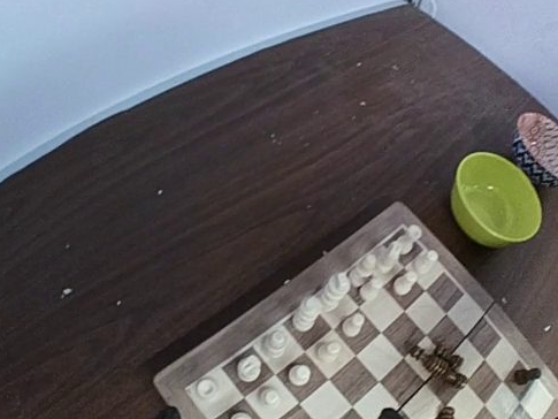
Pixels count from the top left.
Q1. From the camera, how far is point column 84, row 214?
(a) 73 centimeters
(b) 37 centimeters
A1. (b)

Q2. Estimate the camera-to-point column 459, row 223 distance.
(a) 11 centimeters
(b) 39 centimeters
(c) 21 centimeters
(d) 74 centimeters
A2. (b)

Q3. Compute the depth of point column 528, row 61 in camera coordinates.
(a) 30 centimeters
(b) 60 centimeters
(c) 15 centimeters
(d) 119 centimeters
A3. (b)

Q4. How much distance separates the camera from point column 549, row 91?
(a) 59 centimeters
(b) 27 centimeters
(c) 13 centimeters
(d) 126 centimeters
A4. (a)

